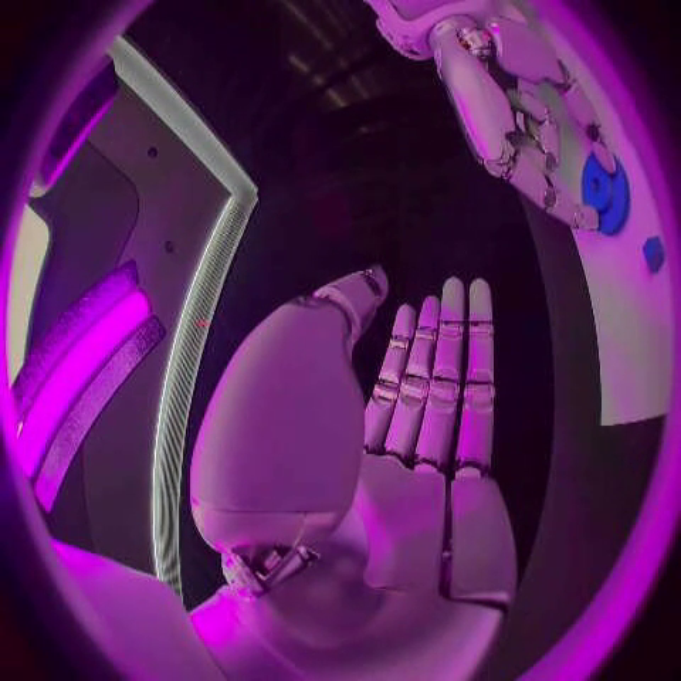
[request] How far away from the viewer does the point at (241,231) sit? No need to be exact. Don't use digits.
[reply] Five feet
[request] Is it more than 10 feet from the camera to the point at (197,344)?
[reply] No
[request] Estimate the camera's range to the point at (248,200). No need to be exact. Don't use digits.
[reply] Five feet
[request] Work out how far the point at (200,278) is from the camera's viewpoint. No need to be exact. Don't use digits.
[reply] Four feet
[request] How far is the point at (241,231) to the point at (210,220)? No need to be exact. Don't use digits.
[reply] One foot
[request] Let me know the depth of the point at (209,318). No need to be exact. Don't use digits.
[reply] Four feet
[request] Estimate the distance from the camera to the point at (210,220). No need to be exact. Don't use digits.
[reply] Four feet
